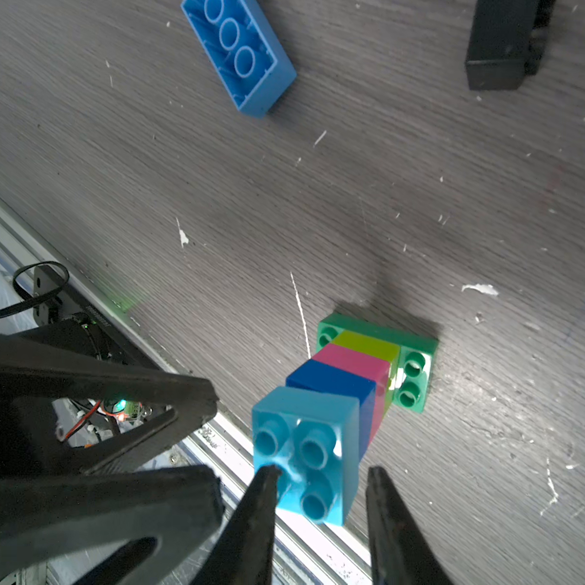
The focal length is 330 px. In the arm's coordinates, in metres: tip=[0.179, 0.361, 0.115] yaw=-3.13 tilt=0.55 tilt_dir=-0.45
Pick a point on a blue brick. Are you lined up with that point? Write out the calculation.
Blue brick: at (248, 57)
Where the gripper would land: (337, 470)
Offset right in the picture ≈ -0.091 m
Offset up in the picture ≈ 0.144 m
Picture right, in the arm's axes = (cos(yaw), sin(yaw)) = (cos(-3.13), sin(-3.13)) = (-1.000, -0.012)
Picture up, in the arm's axes = (-sin(yaw), cos(yaw)) = (0.012, -1.000)
Move = offset right × picture right + offset up × picture up = -0.091 × (-1.000, -0.012) + 0.144 × (0.012, -1.000) = (0.093, -0.143) m
New position = tip + move = (0.179, 0.361) + (0.093, -0.143) = (0.272, 0.218) m
Length of the move = √(0.093² + (-0.143)²) = 0.171 m
Lined up (within 0.02 m)? 0.171 ≥ 0.02, so no
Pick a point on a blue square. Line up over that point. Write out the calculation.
Blue square: at (317, 376)
Where the gripper would land: (337, 470)
Offset right in the picture ≈ -0.024 m
Offset up in the picture ≈ 0.011 m
Picture right, in the arm's axes = (cos(yaw), sin(yaw)) = (cos(-3.13), sin(-3.13)) = (-1.000, -0.012)
Picture up, in the arm's axes = (-sin(yaw), cos(yaw)) = (0.012, -1.000)
Move = offset right × picture right + offset up × picture up = -0.024 × (-1.000, -0.012) + 0.011 × (0.012, -1.000) = (0.024, -0.011) m
New position = tip + move = (0.179, 0.361) + (0.024, -0.011) = (0.203, 0.350) m
Length of the move = √(0.024² + (-0.011)²) = 0.026 m
Lined up before the move (within 0.02 m)? 0.026 ≥ 0.02, so no
